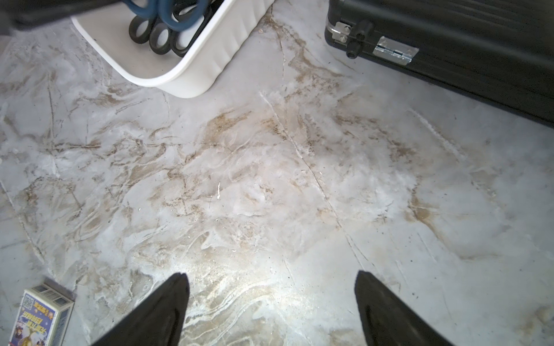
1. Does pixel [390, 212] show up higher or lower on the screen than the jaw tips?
higher
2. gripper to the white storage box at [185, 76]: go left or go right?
left
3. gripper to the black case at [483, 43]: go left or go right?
right
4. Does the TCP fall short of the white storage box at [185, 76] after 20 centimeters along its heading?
no
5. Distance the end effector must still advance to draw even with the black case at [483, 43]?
9.9 centimeters
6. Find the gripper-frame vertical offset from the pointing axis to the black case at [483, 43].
10.2 centimeters up
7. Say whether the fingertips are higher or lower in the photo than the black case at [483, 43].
lower
